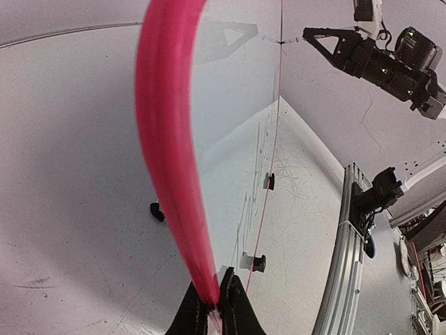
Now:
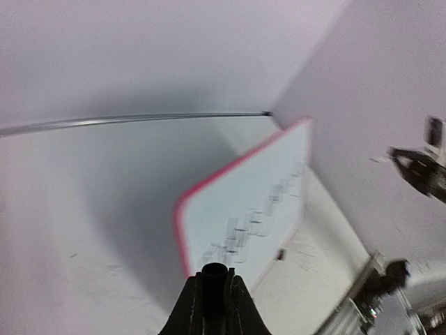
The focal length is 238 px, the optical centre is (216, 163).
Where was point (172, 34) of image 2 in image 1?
out of view
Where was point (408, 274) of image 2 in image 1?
[400, 184]
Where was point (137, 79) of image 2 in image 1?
out of view
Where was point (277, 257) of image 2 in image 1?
[267, 186]
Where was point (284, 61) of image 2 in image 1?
out of view
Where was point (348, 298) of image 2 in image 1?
[345, 220]
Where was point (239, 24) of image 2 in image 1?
out of view
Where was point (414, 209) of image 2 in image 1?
[388, 115]
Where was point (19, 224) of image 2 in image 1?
out of view
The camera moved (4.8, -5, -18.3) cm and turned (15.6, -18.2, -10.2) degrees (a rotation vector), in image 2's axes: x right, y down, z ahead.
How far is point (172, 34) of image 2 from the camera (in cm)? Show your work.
In image 1: out of view, so can't triangulate
Depth ≈ 52.1 cm
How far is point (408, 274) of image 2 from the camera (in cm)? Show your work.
In image 1: (400, 184)
Lens distortion: too large to triangulate
Depth ≈ 46.0 cm
